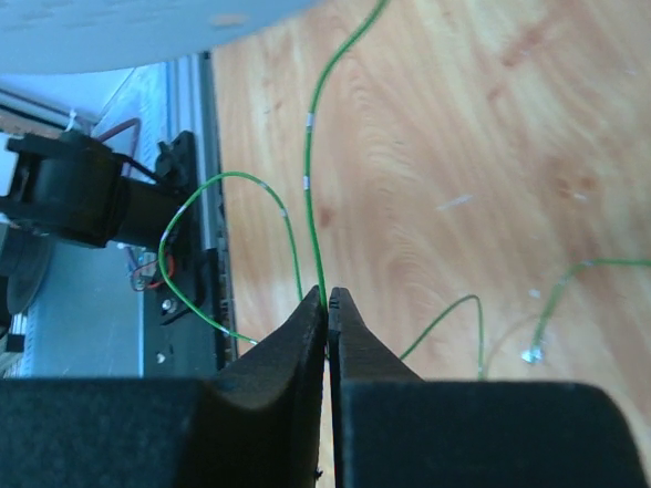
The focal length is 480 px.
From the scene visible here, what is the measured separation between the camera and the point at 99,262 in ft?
2.063

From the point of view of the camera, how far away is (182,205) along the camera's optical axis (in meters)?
0.477

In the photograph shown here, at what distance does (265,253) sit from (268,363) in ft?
0.996

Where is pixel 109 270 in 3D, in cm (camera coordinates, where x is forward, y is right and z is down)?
(60.0, -26.5, 3.2)

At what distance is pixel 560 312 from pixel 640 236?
4.8 cm

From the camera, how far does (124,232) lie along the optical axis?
440 millimetres

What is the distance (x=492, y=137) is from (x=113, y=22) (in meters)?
0.224

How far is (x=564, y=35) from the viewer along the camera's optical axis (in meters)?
0.243

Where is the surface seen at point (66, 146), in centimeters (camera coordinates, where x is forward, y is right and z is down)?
(38.6, -20.5, -7.8)

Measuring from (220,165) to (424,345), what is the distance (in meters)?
0.291

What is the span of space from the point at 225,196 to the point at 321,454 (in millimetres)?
416

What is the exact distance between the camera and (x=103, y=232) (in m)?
0.419

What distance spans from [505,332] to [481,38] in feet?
0.575

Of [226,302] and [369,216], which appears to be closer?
[369,216]

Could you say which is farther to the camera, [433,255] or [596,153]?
[433,255]

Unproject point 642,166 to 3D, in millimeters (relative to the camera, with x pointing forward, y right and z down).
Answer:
(205, 143, -35)

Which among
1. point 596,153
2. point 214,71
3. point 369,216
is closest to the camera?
point 596,153

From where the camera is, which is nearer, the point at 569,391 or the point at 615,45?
the point at 569,391

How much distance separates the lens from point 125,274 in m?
0.562

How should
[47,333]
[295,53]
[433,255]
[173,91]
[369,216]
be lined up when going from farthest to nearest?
1. [47,333]
2. [173,91]
3. [295,53]
4. [369,216]
5. [433,255]

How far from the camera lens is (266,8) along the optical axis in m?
0.085

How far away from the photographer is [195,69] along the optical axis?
555 mm

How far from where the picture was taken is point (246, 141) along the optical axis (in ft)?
1.455
